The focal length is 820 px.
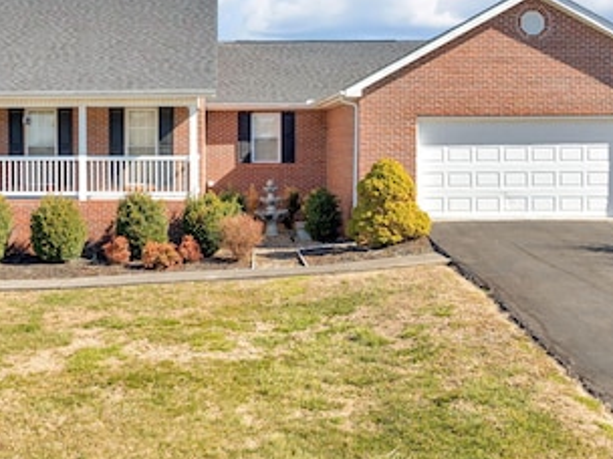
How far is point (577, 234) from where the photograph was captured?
54.6 feet

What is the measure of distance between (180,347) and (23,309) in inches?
146

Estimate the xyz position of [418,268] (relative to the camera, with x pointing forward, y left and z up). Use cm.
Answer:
(1461, -188, -65)

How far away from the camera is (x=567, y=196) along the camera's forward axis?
18.2m

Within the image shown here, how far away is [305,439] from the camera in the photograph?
25.0 feet

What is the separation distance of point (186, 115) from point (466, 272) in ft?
28.3

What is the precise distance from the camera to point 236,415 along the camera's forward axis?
8221 mm

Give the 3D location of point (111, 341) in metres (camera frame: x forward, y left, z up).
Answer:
(10.95, 2.63, -1.51)

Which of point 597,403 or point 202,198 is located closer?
point 597,403

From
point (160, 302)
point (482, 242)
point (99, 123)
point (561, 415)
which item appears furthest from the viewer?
point (99, 123)

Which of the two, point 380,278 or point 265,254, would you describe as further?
point 265,254

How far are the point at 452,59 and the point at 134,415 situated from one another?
471 inches

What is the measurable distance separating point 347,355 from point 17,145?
12.2m

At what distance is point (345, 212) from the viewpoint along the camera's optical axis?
1916cm

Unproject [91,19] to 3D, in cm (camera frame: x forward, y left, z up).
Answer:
(2083, 567, 559)

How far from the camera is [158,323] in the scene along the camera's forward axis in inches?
471

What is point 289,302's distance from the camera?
1293cm

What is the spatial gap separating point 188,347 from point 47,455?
3.61 meters

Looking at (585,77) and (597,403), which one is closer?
(597,403)

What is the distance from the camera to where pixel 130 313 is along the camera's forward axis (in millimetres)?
12613

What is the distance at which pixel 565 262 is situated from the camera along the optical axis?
46.8 feet

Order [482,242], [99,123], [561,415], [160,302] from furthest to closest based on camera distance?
[99,123], [482,242], [160,302], [561,415]

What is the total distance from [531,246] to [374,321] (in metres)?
5.07
